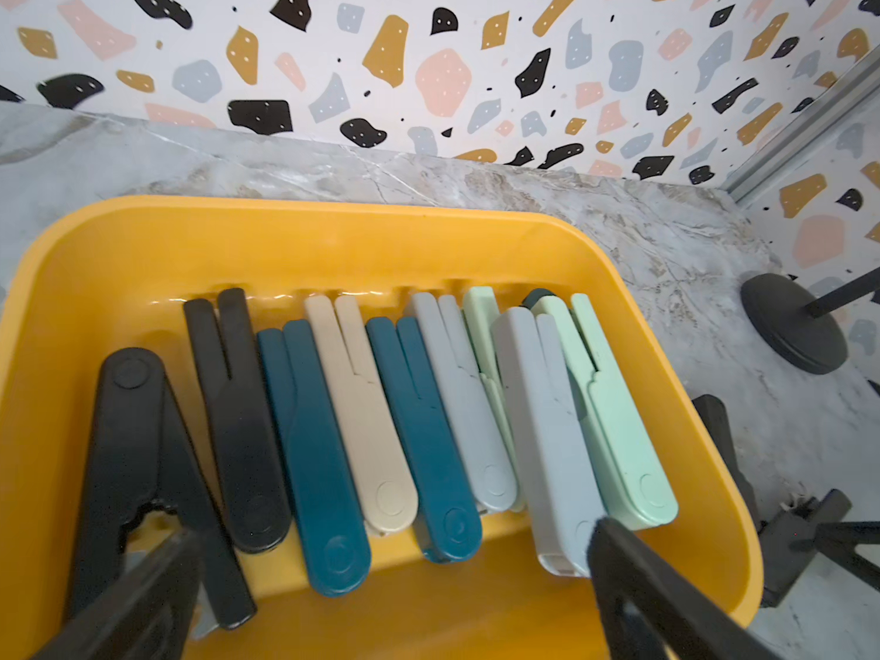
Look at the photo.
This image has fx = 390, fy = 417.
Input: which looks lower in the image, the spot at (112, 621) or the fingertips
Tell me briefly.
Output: In the image, the spot at (112, 621) appears lower than the fingertips.
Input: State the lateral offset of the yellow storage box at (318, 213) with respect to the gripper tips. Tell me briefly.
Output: 4.0 centimeters left or so.
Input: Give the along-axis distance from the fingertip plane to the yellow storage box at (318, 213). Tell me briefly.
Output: The yellow storage box at (318, 213) is 17.1 centimeters ahead.
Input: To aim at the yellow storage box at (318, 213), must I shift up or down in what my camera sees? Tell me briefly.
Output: Nudge it up.
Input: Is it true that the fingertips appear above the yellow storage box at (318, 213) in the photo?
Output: No.
